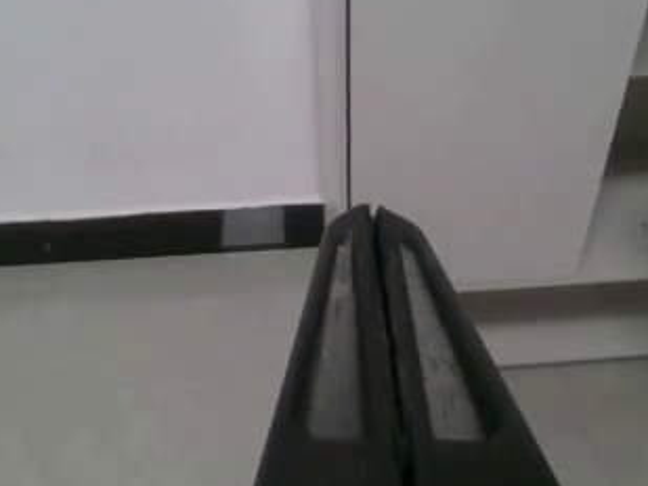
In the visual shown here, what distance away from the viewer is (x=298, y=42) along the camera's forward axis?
720 mm

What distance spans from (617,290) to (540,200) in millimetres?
251

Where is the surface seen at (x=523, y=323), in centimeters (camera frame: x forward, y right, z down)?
(74.1, 21.4, 8.8)

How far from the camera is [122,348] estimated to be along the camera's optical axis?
745 mm

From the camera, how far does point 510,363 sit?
0.726m

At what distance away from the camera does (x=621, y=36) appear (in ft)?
1.626

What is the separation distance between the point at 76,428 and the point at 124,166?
298mm

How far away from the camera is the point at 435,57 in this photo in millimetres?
491

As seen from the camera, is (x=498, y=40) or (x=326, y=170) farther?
(x=326, y=170)

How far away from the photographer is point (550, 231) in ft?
1.983

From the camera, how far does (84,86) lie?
728mm

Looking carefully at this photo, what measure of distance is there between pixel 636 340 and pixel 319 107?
17.02 inches

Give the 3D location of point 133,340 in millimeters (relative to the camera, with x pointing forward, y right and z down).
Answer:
(755, -214, 109)

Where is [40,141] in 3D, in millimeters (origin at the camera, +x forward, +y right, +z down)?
(760, -319, -114)

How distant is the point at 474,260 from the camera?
616 mm

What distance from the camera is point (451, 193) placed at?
1.863 feet

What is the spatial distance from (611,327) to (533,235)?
0.222m

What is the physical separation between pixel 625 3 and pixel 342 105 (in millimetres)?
211

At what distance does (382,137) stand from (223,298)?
0.348 meters

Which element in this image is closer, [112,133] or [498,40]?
[498,40]

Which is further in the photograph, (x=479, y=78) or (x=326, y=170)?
(x=326, y=170)
